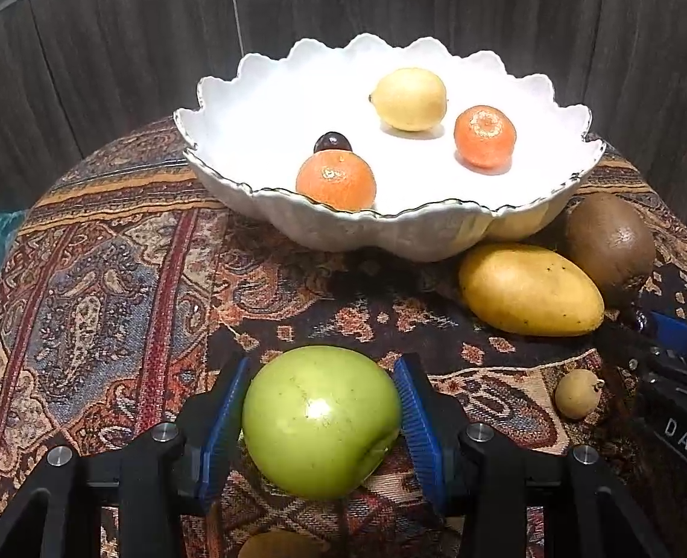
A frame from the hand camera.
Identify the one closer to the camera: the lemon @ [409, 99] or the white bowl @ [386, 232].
The white bowl.
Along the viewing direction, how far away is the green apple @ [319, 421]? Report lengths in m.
About 0.088 metres.
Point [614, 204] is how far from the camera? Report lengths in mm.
About 158 millimetres.
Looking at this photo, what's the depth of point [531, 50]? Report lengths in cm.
About 44.9 centimetres.
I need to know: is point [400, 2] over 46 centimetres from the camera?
Yes.
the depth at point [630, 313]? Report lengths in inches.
About 5.9 inches.
